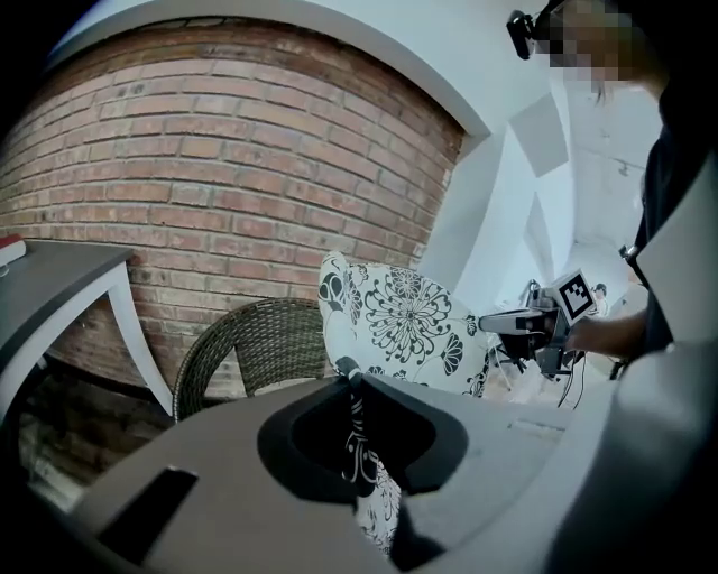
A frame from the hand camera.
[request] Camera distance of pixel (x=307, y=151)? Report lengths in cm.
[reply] 35.8 cm.
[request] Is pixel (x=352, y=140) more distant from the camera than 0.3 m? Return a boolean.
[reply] True
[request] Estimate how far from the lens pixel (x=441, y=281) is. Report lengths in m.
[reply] 0.585 m.
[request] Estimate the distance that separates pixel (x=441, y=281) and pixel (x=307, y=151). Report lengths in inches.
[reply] 23.3 in.
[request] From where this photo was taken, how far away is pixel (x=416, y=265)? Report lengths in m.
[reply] 0.675 m.
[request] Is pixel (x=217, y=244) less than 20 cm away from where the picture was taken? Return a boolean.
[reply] False
